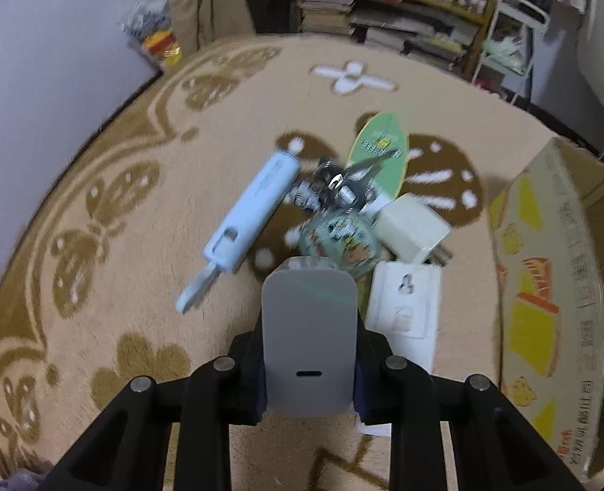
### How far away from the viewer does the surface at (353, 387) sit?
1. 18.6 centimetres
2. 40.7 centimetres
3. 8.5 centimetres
3. 8.5 centimetres

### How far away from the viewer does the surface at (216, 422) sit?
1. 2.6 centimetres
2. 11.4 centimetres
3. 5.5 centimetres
3. 5.5 centimetres

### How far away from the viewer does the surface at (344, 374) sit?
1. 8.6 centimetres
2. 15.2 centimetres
1. 8.6 centimetres

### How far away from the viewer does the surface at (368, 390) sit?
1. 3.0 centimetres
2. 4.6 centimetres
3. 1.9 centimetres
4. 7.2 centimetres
4. 7.2 centimetres

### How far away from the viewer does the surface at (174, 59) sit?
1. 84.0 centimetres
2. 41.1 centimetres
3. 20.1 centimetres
1. 84.0 centimetres

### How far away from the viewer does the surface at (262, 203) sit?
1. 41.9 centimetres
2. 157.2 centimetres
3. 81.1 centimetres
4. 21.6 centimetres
4. 21.6 centimetres

